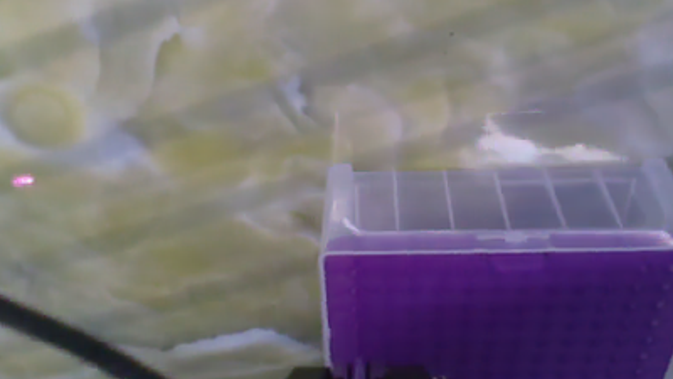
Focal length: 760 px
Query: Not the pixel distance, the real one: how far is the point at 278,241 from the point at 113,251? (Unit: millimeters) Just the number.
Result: 63
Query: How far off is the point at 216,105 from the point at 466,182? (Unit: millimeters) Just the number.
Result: 92
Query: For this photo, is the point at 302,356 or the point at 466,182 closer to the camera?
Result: point at 466,182
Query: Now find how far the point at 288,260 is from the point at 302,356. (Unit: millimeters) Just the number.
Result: 60
